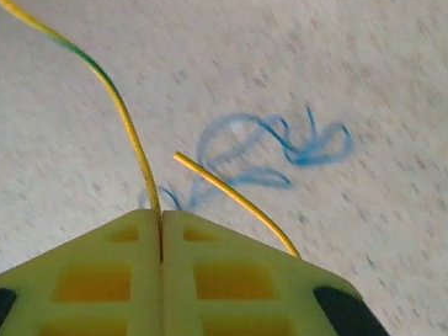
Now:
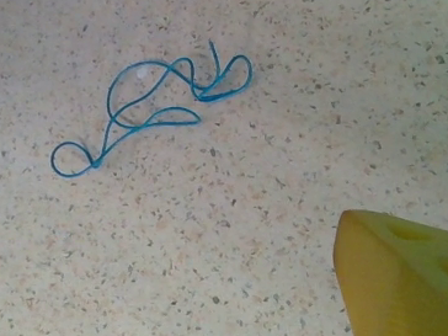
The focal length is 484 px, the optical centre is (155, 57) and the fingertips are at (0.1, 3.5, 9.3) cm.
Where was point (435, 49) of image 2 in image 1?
out of view
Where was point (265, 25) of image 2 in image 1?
[367, 92]
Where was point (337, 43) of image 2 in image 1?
[447, 121]
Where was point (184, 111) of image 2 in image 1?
[275, 171]
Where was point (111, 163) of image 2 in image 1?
[197, 213]
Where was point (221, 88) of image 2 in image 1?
[315, 154]
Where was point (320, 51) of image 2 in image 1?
[427, 127]
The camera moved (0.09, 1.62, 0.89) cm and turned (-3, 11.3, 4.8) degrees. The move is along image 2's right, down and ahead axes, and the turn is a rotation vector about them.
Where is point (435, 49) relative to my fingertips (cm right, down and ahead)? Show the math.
Same point in image 1: out of view, so can't triangulate
Depth ≈ 23.6 cm
Right of the camera = (x - centre x) × depth / focal length = (435 - 155) × 23.6 / 484 = 13.7 cm
Down from the camera = (y - centre y) × depth / focal length = (49 - 57) × 23.6 / 484 = -0.4 cm
Offset = (right, down, depth) - fingertips = (13.7, -0.4, 23.6) - (0.1, 3.5, 9.3) = (13.6, -3.9, 14.3) cm
Between the fingers? no
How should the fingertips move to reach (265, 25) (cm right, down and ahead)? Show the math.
Same point in image 1: (367, 92)
Lens distortion: small
Corrected for the turn = (367, 92) rotated by (3, -11.3, -4.8) degrees = (262, 52)
Shift in y = 52 - 25 = 27 px
Pixels from centre = 52 - 57 = -5 px
Depth = (focal length × move down - pixels from centre × move ahead) / shift = (484 × 1.62 - (-5) × 0.89) / 27 = (784.08 - (-4.45)) / 27 = 788.53 / 27 = 29.2 cm
Right of the camera = (x - centre x) × depth / focal length = (265 - 155) × 29.2 / 484 = 6.6 cm
Down from the camera = (y - centre y) × depth / focal length = (25 - 57) × 29.2 / 484 = -1.9 cm
Offset = (right, down, depth) - fingertips = (6.6, -1.9, 29.2) - (0.1, 3.5, 9.3) = (6.5, -5.4, 19.9) cm
Between the fingers? no
